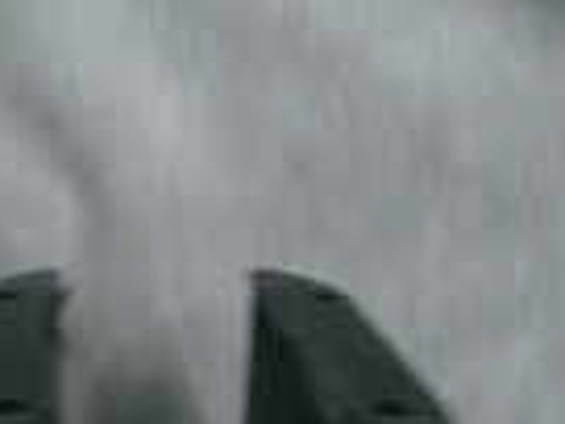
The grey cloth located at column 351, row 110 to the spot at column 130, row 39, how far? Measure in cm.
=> Somewhere around 4.0 cm.
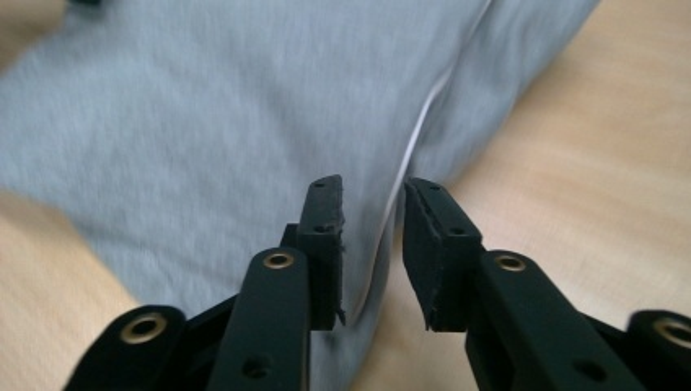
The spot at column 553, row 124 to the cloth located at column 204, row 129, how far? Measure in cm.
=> Somewhere around 16.7 cm.
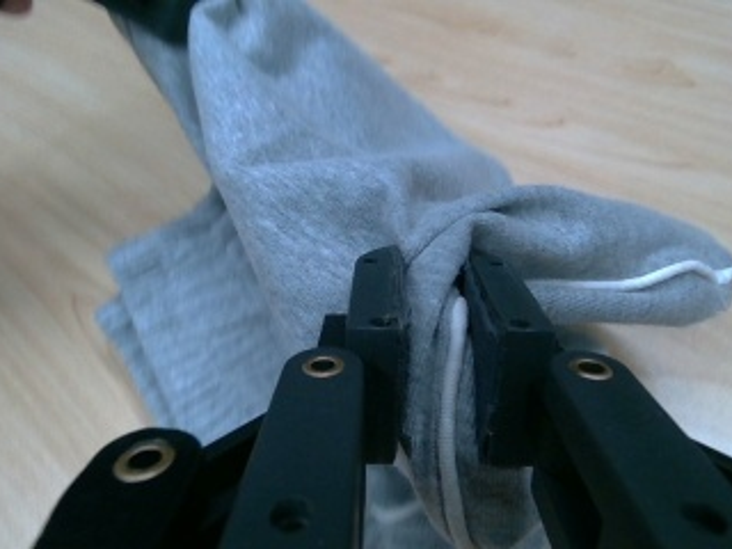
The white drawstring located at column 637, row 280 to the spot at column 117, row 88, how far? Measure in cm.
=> Somewhere around 34.5 cm.
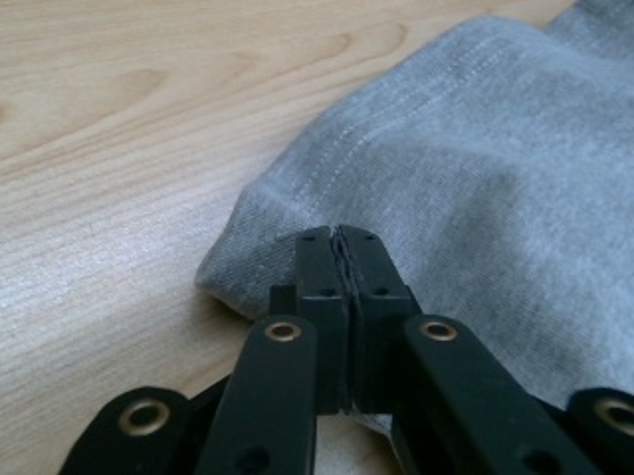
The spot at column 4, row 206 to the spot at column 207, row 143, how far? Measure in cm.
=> Somewhere around 6.1 cm.
